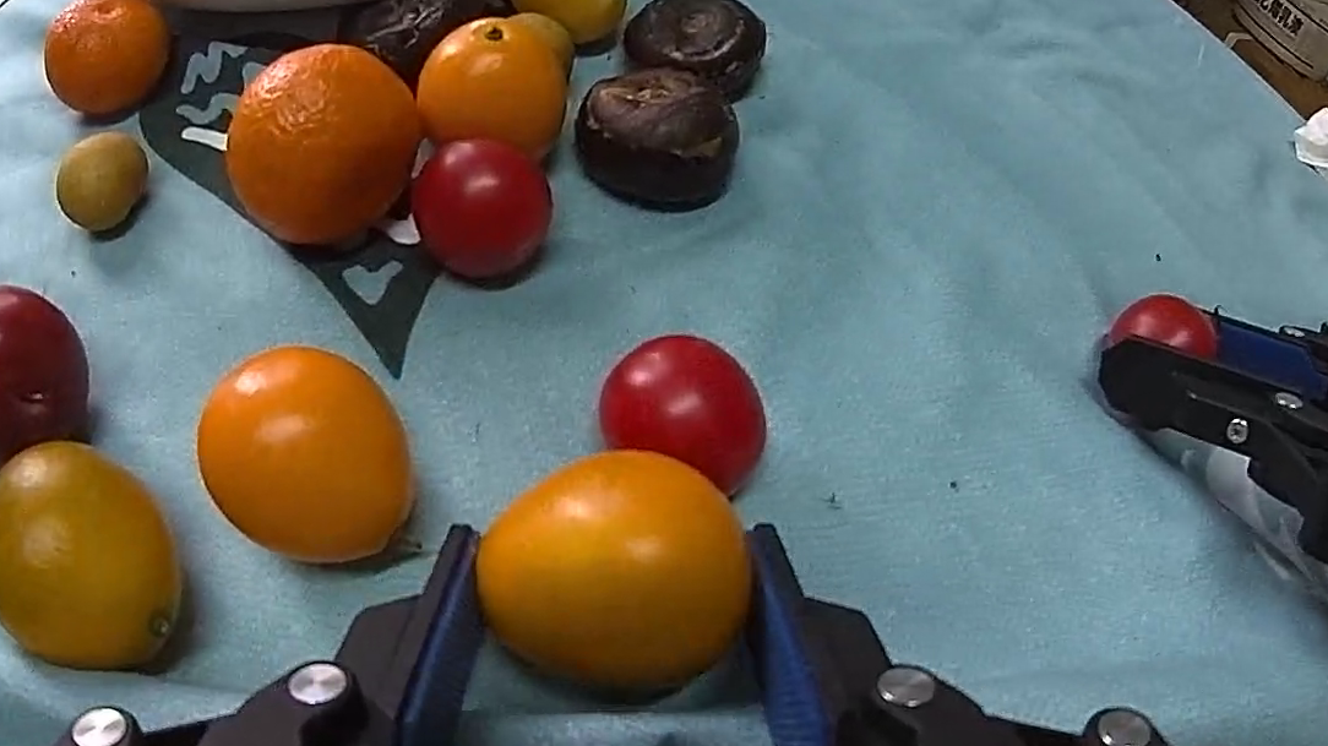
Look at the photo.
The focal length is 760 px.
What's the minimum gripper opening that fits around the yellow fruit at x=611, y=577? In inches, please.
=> Roughly 1.6 in.
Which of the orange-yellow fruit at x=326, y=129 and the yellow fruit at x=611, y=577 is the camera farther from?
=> It's the orange-yellow fruit.
